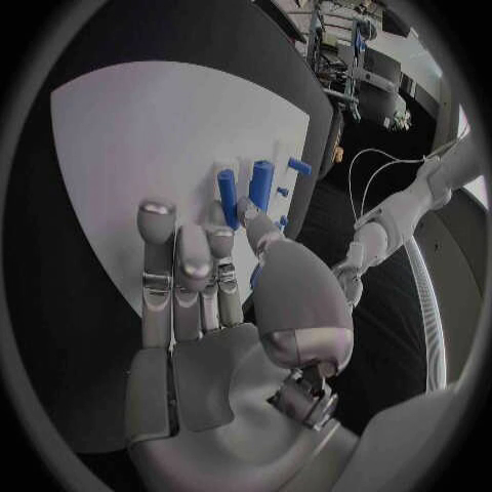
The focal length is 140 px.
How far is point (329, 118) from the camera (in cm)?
41.9
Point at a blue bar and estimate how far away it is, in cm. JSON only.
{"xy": [299, 166], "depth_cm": 21.6}
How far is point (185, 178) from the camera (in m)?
0.10
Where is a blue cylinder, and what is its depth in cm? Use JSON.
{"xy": [260, 187], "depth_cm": 14.6}
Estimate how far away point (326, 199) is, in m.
1.95
